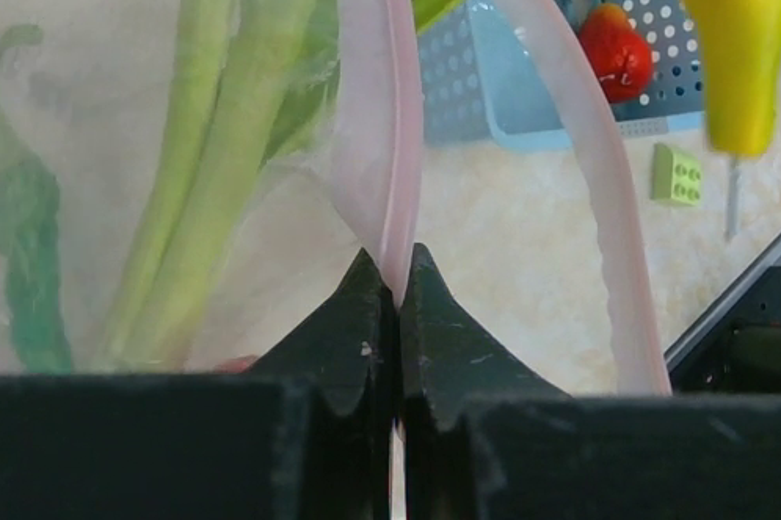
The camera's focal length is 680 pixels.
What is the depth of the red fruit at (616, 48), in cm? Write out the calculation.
Actual span ≈ 7.2 cm
Endpoints: (596, 8), (639, 95)
Span in the image = √((639 - 596)² + (95 - 8)²) = 97 px
Depth = focal length × actual span / span in the image = 680 × 7.2 / 97 = 50.5 cm
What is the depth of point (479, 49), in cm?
38.0
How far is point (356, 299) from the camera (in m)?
0.108
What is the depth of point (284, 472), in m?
0.032
